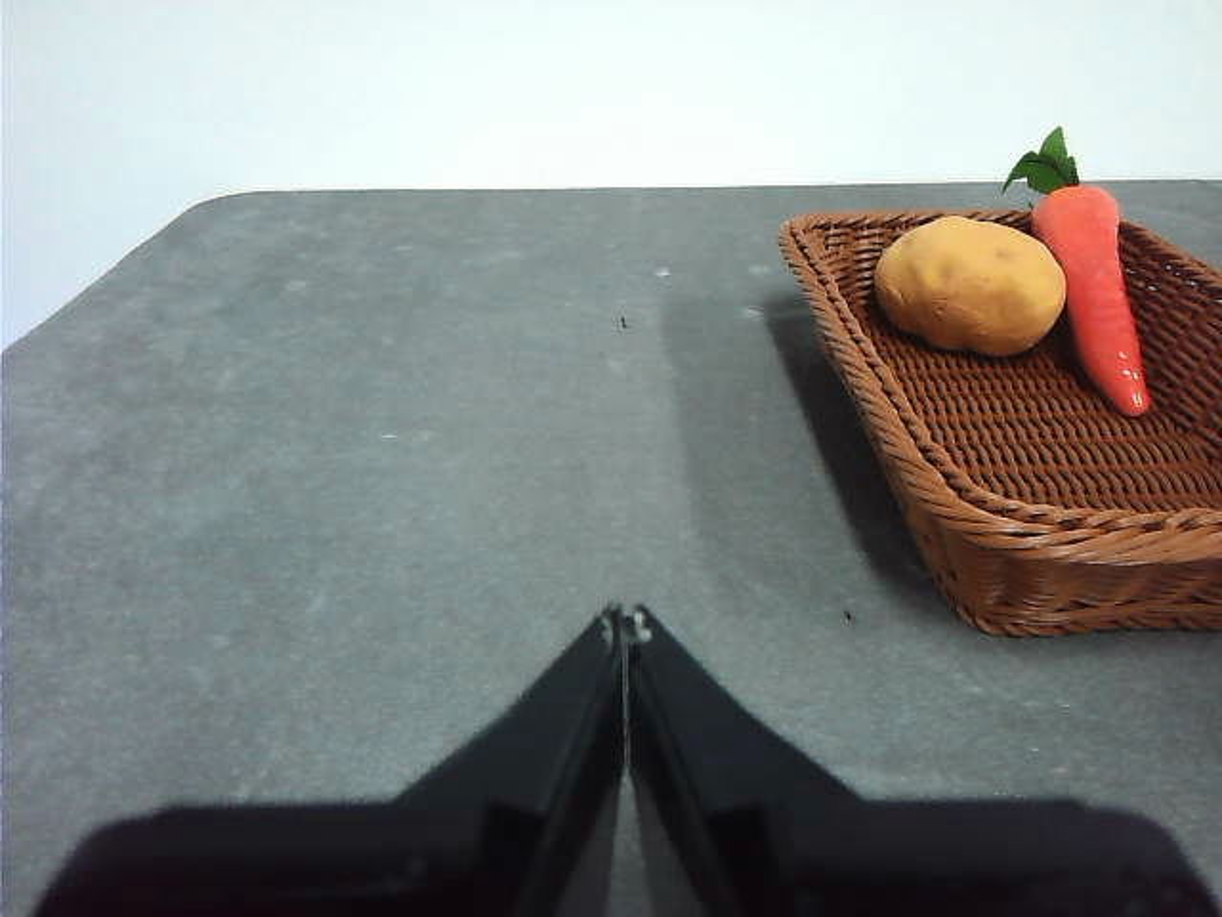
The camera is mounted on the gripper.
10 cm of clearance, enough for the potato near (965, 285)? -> Yes
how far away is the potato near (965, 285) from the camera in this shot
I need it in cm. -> 40.6 cm
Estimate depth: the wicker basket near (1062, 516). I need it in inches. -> 9.4 in
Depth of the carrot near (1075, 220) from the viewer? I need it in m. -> 0.439 m
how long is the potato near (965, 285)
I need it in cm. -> 8.7 cm
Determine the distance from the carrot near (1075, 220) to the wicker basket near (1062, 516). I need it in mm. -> 264 mm
